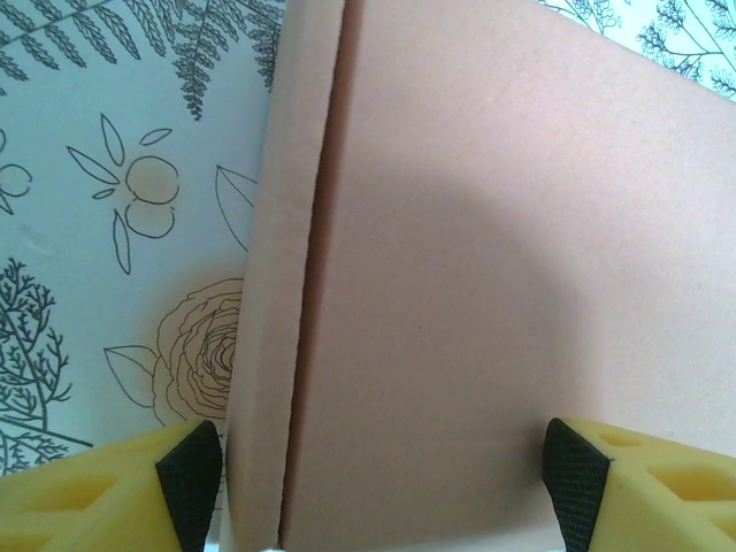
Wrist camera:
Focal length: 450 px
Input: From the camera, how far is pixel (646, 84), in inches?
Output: 3.8 inches.
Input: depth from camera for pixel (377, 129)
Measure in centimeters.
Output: 7.4 centimeters.
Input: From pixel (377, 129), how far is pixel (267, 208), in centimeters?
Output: 2.3 centimeters.
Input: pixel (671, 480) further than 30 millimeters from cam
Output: Yes.
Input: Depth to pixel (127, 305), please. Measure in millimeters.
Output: 96 millimeters.
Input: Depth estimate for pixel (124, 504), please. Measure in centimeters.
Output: 6.1 centimeters.
